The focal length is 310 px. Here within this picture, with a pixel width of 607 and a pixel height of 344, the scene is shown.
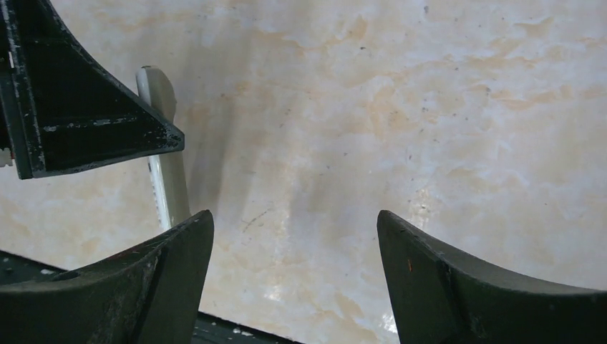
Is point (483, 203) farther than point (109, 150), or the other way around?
point (483, 203)

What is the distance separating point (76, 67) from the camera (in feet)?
0.478

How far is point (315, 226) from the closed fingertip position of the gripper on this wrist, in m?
0.124

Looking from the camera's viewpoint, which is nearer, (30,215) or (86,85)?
(86,85)

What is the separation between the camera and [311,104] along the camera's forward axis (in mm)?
269

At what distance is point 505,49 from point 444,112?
69 mm

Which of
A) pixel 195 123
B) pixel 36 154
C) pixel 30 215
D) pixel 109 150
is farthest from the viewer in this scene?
pixel 30 215

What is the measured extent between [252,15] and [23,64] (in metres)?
0.190

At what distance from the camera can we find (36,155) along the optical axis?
139mm

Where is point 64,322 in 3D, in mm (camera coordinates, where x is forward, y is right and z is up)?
(54, -42, -26)

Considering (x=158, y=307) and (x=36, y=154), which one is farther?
(x=36, y=154)

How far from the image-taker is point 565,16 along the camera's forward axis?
0.242m

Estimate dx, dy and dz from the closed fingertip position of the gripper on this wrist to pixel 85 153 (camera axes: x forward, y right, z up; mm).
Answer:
(12, -111, 31)

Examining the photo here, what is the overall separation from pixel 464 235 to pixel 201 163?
23.6 cm

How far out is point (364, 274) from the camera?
26.4 centimetres

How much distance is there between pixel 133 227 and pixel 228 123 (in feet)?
0.443

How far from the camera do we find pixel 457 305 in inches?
2.90

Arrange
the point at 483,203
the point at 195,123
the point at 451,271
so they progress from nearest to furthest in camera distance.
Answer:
the point at 451,271 → the point at 483,203 → the point at 195,123

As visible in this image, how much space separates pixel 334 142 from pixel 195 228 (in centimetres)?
16.8

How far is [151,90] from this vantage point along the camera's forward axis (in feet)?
0.666

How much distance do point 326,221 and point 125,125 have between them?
0.167 metres

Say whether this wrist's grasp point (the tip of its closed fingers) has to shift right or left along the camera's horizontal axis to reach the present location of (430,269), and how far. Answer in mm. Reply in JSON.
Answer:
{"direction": "right", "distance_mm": 40}

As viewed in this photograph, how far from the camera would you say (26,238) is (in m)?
0.307

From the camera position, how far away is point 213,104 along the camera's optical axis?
0.280m

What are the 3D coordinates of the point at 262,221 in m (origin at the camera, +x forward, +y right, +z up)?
(0.275, -0.037, -0.042)

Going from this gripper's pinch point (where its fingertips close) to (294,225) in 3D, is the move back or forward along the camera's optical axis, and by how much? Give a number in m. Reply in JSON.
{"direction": "forward", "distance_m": 0.123}

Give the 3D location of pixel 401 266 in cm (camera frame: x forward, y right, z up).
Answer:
(11.3, 3.6, -3.4)
